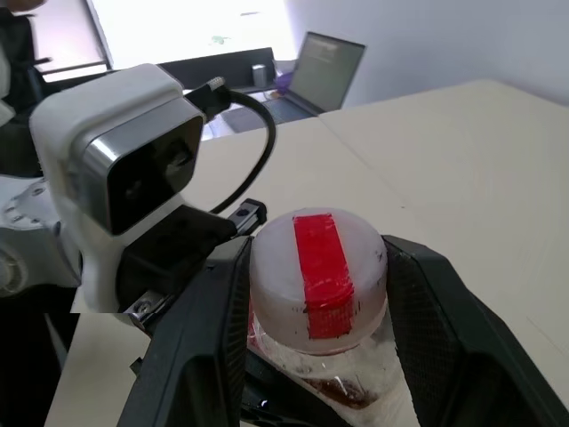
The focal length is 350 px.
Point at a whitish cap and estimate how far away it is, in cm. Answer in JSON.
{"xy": [319, 275], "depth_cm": 8.3}
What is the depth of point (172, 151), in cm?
11.7
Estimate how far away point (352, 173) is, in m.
0.487
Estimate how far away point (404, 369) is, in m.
0.083
